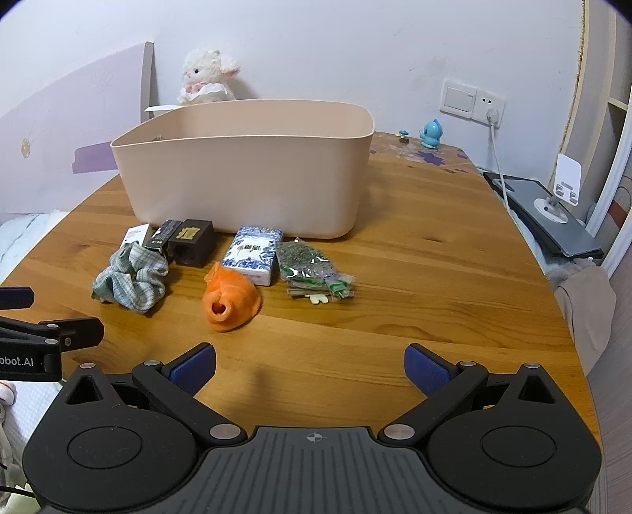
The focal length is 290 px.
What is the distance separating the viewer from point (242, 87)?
2.113 feet

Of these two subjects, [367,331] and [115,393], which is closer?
[115,393]

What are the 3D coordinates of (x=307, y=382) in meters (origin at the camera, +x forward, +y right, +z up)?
(0.199, -0.005, -0.074)

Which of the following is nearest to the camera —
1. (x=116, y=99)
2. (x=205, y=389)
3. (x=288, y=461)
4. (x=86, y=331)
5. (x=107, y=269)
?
(x=288, y=461)

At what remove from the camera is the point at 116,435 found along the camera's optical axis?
0.05 metres

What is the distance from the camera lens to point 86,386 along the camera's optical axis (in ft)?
0.22

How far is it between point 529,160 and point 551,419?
0.87 metres

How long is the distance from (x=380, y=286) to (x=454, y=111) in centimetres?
60.4

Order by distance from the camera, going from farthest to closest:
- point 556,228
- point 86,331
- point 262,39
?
1. point 262,39
2. point 556,228
3. point 86,331

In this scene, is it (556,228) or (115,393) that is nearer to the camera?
(115,393)

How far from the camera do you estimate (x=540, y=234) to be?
18.49 inches

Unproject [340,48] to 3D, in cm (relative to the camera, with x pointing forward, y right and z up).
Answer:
(54.6, 5.9, 54.1)

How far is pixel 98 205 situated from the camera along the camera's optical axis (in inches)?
15.24

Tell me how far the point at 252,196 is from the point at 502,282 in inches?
11.12

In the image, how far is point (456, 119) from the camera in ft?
2.00

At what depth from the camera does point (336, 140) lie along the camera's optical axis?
0.23m

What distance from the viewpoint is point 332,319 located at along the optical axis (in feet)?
0.80

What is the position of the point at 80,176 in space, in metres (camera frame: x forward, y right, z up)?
(0.744, -0.818, 0.353)

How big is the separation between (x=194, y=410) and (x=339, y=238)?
27.6 cm

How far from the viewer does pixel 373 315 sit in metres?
0.25

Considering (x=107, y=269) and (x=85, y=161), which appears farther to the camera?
(x=85, y=161)

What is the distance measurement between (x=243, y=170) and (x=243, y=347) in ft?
0.51

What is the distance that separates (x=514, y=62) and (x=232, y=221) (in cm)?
76.6
